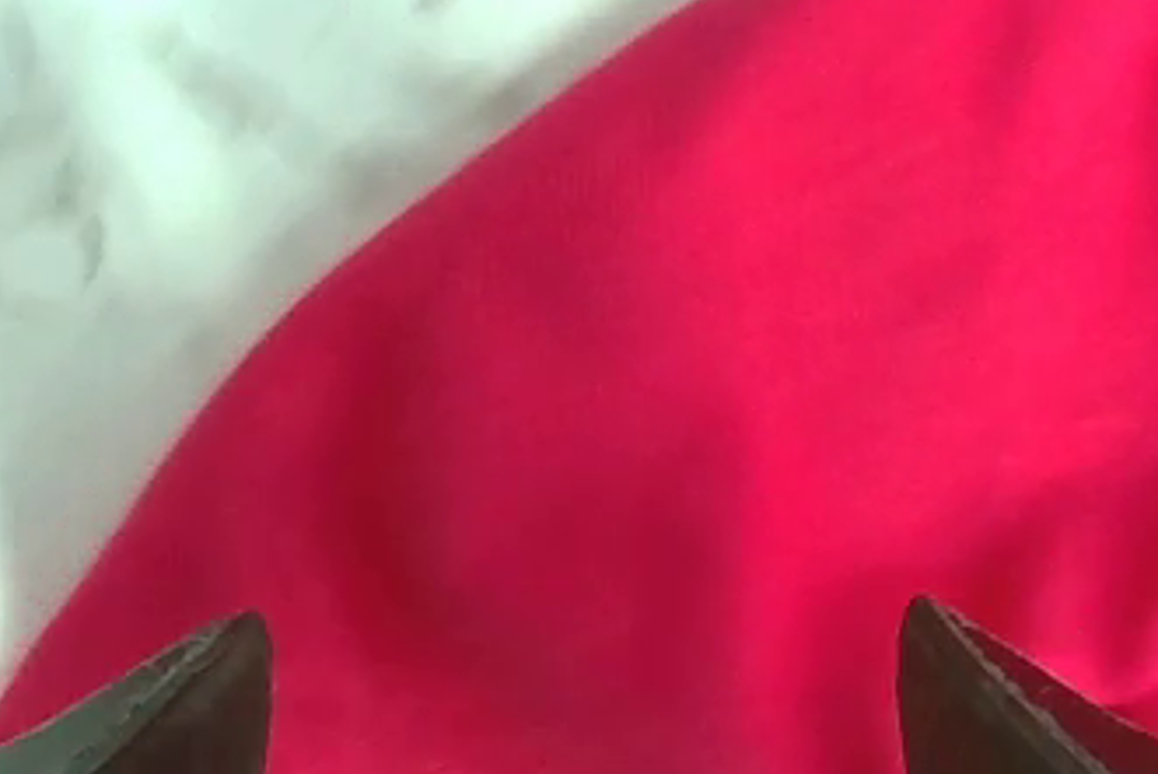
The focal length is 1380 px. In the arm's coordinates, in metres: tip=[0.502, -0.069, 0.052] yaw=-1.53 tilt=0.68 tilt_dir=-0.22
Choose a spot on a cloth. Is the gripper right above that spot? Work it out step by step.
Cloth: at (1145, 246)
Where the gripper would land: (541, 578)
Gap right in the image ≈ 0.083 m
Gap up in the image ≈ 0.039 m
Image right, in the arm's axes = (cos(yaw), sin(yaw)) = (cos(-1.53), sin(-1.53)) = (0.041, -0.999)
Image up, in the arm's axes = (-sin(yaw), cos(yaw)) = (0.999, 0.041)
Move = gap right · image right + gap up · image up = 0.083 · (0.041, -0.999) + 0.039 · (0.999, 0.041) = (0.042, -0.081) m
Goal = tip + move = (0.502, -0.069) + (0.042, -0.081) = (0.544, -0.150) m
Length of the move = √(0.042² + (-0.081)²) = 0.091 m
Lined up (within 0.02 m)? 0.091 ≥ 0.02, so no
